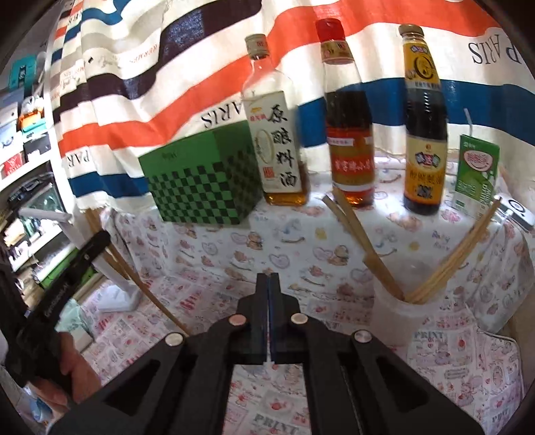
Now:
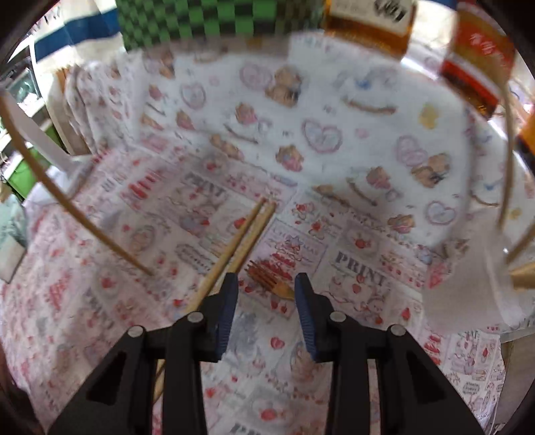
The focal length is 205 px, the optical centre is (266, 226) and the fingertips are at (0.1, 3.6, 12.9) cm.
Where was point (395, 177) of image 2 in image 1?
[323, 268]
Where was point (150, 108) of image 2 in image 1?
[182, 253]
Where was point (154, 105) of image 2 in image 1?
[185, 251]
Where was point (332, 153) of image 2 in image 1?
[288, 267]
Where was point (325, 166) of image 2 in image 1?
[288, 274]
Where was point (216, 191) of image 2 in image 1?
[234, 300]
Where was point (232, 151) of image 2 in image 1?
[238, 276]
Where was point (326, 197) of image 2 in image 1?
[296, 291]
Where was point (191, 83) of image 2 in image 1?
[207, 242]
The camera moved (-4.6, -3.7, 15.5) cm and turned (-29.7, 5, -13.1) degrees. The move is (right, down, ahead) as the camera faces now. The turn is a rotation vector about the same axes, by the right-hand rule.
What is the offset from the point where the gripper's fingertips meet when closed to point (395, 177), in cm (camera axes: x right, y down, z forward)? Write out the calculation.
Match in image 1: (323, 268)
Lens distortion: too large to triangulate
Depth ≈ 14.2 cm
Right of the camera ≈ 10.7 cm
Down from the camera ≈ -4.0 cm
Offset = (right, down, depth) - fingertips = (10.7, -4.0, 14.2) - (0.1, 3.6, 12.9) = (10.6, -7.6, 1.3) cm
Would the fingertips close on that exact spot? no
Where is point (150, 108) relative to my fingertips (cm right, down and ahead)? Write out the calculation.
Match in image 1: (182, 253)
Lens distortion: too large to triangulate
Depth ≈ 20.5 cm
Right of the camera ≈ -15.2 cm
Down from the camera ≈ -15.4 cm
Offset = (right, down, depth) - fingertips = (-15.2, -15.4, 20.5) - (0.1, 3.6, 12.9) = (-15.3, -19.0, 7.6) cm
Would the fingertips close on that exact spot? no
